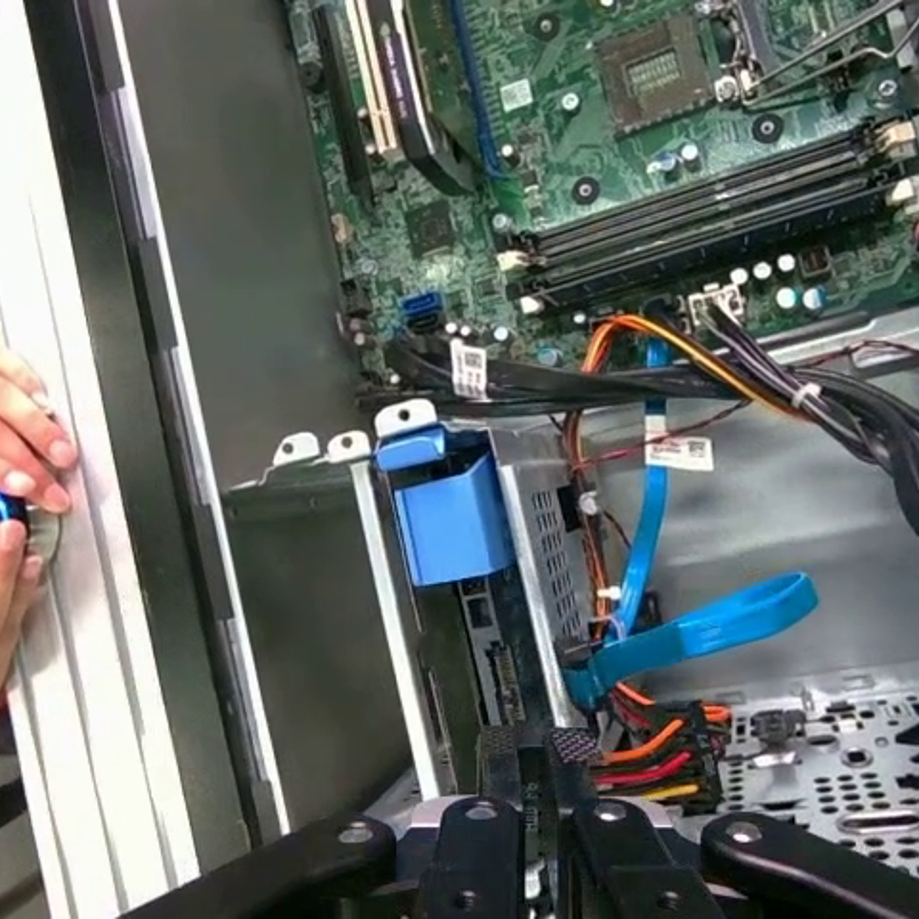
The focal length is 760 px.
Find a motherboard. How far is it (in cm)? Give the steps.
Position in the image: (546, 167)
Edge pixels: (325, 195), (913, 129)
Size in the image = √((913 − 325)² + (195 − 129)²) = 592 px
Actual size ≈ 24.9 cm
Depth = focal length × actual size / size in the image = 760 × 24.9 / 592 = 32.0 cm
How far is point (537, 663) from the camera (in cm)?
20.6
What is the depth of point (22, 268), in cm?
45.3
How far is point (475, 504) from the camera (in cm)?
19.6
